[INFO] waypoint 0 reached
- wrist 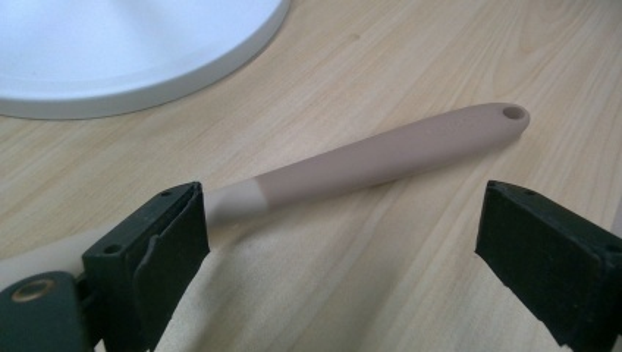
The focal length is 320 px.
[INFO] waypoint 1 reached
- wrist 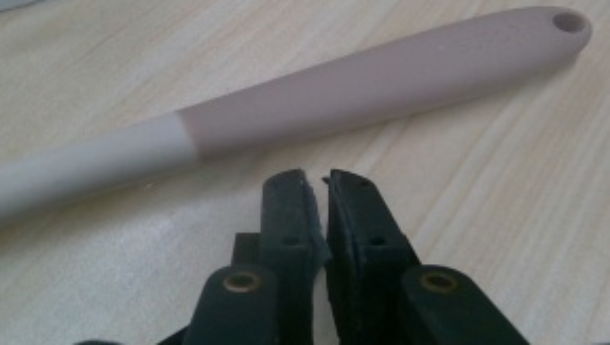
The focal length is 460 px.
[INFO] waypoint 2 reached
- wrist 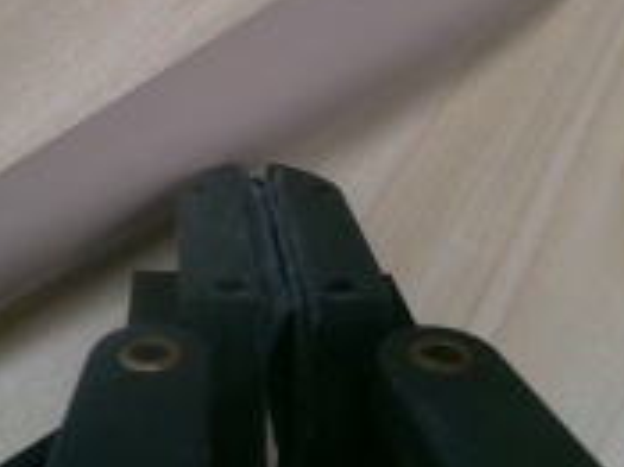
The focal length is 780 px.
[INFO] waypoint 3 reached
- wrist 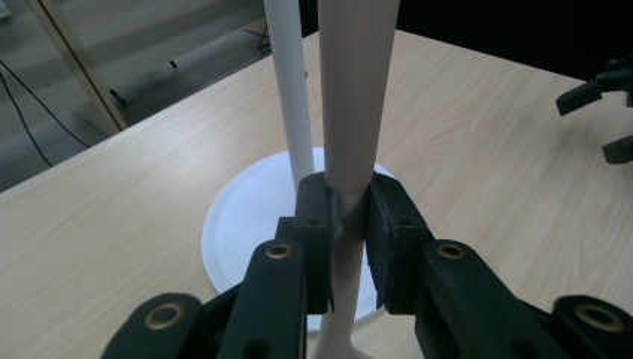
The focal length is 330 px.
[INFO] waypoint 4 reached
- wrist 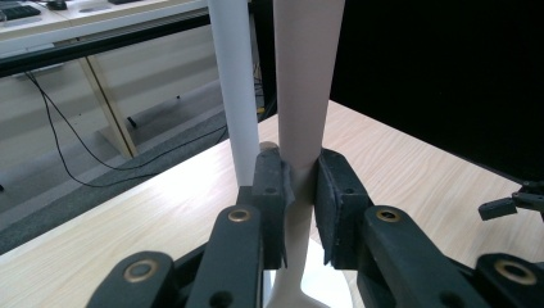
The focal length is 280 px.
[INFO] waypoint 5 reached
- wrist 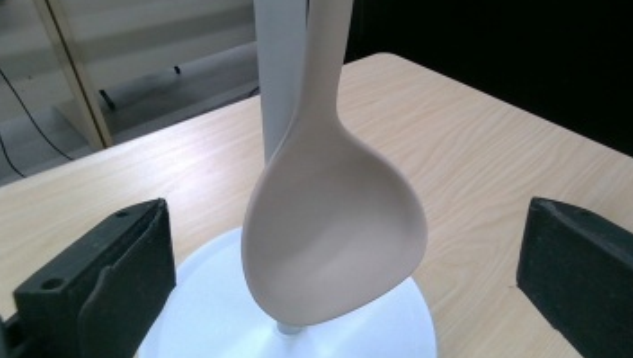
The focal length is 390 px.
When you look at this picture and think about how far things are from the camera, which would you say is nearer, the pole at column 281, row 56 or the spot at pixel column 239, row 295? The pole at column 281, row 56.
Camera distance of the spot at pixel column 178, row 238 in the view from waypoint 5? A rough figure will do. Approximately 14 inches.
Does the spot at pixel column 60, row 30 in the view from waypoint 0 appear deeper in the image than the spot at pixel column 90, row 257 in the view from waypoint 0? Yes.
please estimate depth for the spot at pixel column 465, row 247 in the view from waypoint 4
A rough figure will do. Approximately 16 inches.
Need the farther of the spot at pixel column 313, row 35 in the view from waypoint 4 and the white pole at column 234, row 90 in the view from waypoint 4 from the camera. The white pole at column 234, row 90 in the view from waypoint 4.
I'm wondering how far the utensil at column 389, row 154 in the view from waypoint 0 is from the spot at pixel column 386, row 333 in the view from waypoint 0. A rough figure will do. Approximately 3 inches.
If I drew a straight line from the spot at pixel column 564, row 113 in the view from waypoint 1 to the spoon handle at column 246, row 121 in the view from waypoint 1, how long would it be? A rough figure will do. Approximately 4 inches.
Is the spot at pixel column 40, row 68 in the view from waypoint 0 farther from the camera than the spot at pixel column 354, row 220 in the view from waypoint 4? Yes.
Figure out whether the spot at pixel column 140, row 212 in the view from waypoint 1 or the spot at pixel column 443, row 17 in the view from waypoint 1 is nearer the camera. The spot at pixel column 140, row 212 in the view from waypoint 1.
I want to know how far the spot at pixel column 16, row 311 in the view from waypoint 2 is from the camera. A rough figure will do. Approximately 4 inches.
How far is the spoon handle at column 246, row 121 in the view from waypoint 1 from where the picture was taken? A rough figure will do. Approximately 5 inches.
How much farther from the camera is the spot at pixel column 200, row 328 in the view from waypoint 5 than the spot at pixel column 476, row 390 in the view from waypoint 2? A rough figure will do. 8 inches.
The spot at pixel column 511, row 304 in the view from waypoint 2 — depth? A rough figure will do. Approximately 5 inches.
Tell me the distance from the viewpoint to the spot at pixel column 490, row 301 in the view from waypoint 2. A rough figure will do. Approximately 5 inches.
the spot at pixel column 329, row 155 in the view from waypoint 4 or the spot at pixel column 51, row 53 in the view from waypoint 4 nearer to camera The spot at pixel column 329, row 155 in the view from waypoint 4.
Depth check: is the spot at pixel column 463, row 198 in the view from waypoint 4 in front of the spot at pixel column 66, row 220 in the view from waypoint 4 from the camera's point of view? Yes.
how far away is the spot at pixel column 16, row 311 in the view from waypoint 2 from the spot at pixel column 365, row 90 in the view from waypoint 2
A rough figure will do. Approximately 2 inches.
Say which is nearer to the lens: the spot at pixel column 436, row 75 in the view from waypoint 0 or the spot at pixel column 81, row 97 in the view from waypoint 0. The spot at pixel column 81, row 97 in the view from waypoint 0.
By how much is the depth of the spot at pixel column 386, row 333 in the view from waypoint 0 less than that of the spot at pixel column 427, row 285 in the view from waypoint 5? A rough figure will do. 8 inches.
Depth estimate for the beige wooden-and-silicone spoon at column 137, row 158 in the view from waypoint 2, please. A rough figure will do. Approximately 3 inches.
